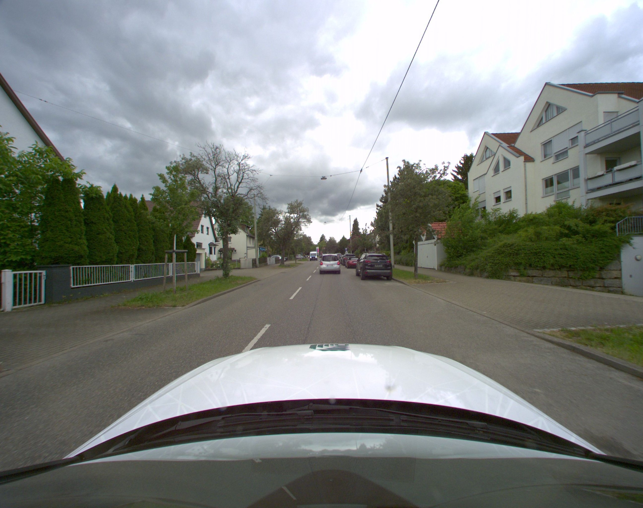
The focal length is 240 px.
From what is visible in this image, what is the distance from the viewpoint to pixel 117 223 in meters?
10.8

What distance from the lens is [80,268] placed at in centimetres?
899

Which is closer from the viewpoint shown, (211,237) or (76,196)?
(76,196)

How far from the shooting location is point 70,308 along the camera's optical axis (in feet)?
24.6

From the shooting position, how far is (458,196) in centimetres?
2281

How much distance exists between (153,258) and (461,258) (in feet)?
60.2

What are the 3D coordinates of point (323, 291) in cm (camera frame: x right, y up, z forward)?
(-12, -157, 973)

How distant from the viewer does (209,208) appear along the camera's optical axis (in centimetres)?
1426

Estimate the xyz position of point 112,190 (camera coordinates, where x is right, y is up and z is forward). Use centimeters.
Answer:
(-963, 276, 1084)

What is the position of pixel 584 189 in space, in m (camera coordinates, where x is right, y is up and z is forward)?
(15.47, 3.71, 14.42)

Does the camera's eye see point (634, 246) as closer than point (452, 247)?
Yes

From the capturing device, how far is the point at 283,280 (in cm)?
1507

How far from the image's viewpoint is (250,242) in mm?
53492

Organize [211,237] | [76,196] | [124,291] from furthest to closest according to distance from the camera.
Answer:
[211,237] > [124,291] > [76,196]

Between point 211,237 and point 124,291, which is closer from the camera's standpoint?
point 124,291

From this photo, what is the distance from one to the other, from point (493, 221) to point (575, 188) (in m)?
4.78

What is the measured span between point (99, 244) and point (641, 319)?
16.3 m

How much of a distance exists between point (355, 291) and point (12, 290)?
10.6 metres

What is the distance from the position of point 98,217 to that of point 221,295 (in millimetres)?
5776

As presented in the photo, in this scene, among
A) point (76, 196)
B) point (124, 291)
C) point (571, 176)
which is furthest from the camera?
point (571, 176)

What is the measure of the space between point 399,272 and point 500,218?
28.5 ft

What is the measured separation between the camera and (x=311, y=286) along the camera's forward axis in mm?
11314

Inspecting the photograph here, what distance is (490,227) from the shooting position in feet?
56.1
